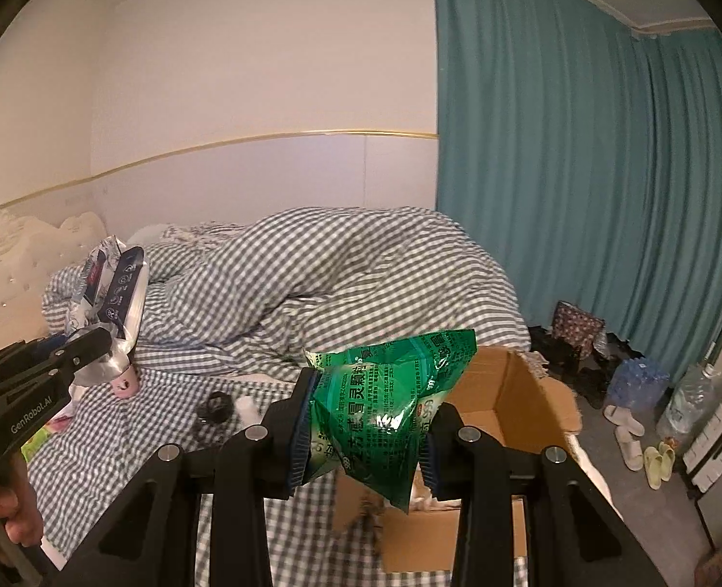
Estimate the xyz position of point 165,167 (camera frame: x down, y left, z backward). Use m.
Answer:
(-0.673, 1.036, -1.240)

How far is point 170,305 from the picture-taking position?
1.886 ft

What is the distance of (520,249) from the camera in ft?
4.919

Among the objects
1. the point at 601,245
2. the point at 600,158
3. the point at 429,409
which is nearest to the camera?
the point at 429,409

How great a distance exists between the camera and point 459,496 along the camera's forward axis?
0.063 m

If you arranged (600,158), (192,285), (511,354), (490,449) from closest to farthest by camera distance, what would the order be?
(490,449), (511,354), (192,285), (600,158)

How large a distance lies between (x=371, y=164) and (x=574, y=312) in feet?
5.029

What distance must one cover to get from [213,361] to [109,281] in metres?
0.485

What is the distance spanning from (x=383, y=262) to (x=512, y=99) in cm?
125.5

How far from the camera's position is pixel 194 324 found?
0.578 meters

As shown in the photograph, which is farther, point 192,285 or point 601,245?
point 601,245

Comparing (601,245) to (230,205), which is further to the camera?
(601,245)

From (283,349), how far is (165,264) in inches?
16.80

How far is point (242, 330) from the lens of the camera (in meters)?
0.594

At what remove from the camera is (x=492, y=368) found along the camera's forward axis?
464 mm

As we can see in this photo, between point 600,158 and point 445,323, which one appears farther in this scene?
point 600,158

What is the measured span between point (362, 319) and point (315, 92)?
1.139 meters

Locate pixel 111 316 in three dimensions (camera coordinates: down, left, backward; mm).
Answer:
(16, 183, -162)

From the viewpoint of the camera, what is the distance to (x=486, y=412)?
1.625 feet

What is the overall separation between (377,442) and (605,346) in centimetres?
213.6

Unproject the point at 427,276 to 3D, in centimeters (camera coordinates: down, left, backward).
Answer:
(-3.5, -13.3, -59.2)

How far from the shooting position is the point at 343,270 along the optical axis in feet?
2.008

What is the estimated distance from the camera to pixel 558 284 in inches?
62.98
